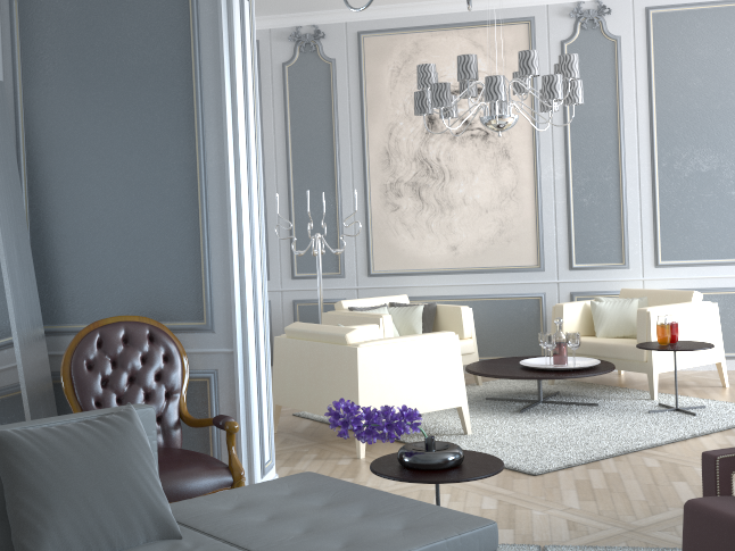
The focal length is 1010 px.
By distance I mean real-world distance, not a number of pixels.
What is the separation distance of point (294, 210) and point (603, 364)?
268cm

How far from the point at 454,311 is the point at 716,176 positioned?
2095 mm

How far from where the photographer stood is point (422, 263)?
7.55 metres

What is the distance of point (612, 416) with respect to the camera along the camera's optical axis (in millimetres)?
5731

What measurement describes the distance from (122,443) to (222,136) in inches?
68.7

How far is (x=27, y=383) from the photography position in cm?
385

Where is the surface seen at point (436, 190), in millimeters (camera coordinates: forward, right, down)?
(7503, 507, -633)

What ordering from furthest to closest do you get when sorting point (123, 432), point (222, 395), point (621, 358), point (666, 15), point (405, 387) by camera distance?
point (666, 15) > point (621, 358) > point (405, 387) > point (222, 395) > point (123, 432)

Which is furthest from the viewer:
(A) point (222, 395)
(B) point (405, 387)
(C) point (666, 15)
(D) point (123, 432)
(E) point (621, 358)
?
(C) point (666, 15)

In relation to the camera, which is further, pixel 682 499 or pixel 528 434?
pixel 528 434

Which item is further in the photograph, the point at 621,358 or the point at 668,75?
the point at 668,75

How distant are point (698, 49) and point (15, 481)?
6.11 meters

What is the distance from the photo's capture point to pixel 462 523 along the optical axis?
2628 millimetres

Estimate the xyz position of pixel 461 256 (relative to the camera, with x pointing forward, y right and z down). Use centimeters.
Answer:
(750, 69, -14)

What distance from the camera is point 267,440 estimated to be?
4.24m

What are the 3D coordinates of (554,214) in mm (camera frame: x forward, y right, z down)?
(7392, 1349, -446)

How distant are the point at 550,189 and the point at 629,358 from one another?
159cm

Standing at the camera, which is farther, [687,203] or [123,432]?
[687,203]

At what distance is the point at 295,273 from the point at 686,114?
3.04 metres

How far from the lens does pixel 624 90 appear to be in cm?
727

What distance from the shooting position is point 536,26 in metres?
7.33

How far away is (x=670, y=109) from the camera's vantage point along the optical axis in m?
7.23

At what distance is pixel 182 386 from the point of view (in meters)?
3.94
